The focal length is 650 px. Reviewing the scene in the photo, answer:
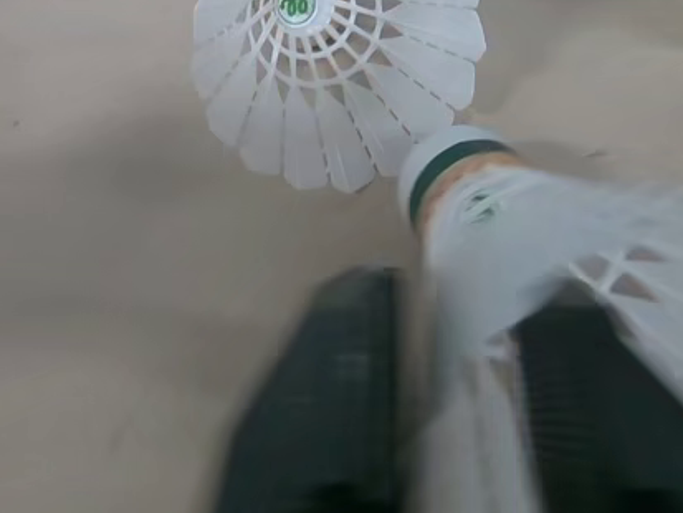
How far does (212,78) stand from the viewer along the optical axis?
15.6 centimetres

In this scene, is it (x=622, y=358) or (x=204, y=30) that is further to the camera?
(x=204, y=30)

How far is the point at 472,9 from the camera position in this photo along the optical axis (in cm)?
15.4

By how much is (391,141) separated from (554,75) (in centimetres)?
5.2

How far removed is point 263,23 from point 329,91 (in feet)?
0.07

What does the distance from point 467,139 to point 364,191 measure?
4.3 cm

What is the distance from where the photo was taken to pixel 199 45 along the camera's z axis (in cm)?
15.6

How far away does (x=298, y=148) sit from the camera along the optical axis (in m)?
0.15

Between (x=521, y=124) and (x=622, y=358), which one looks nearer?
(x=622, y=358)

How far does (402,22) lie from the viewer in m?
0.15

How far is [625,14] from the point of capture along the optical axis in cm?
17.2

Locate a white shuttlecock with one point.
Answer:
[632, 273]

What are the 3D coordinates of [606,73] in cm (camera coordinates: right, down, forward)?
(6.9, -4.8, 16.5)

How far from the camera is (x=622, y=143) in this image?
6.01 inches

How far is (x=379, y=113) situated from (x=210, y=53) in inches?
1.69

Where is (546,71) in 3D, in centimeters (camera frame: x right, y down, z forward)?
(5.5, -5.0, 16.9)

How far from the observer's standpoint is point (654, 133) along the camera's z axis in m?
0.15
